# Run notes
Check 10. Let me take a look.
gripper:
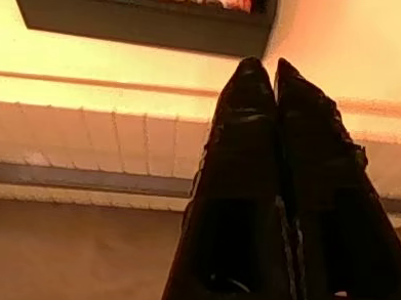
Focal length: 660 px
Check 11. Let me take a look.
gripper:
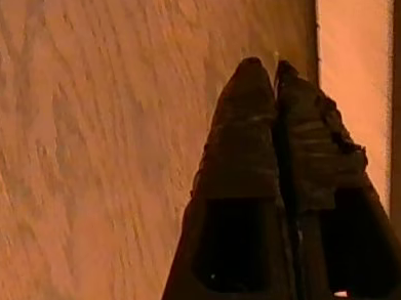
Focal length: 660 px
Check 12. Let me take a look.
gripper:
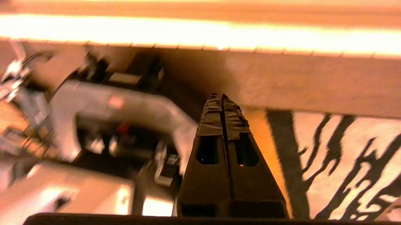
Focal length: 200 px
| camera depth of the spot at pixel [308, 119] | 0.71 meters |
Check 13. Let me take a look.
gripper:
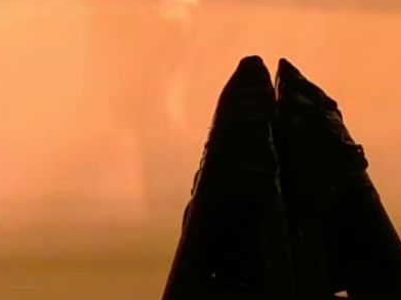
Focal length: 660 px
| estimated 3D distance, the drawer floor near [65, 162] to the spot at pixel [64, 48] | 0.07 meters |
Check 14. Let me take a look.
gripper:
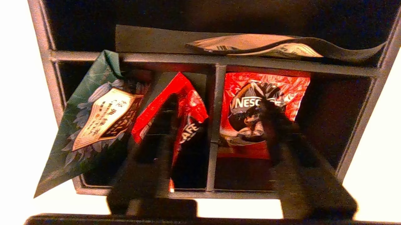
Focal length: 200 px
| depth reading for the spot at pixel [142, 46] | 0.20 meters |
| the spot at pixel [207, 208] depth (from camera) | 0.27 meters |
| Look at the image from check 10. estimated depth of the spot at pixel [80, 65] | 0.44 meters |
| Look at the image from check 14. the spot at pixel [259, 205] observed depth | 0.28 meters |
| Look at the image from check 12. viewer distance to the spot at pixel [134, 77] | 0.52 meters |
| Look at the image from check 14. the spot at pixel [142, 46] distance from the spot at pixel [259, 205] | 0.25 meters |
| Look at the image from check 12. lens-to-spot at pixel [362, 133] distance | 0.69 meters |
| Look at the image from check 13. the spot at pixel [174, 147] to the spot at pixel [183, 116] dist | 0.02 meters |
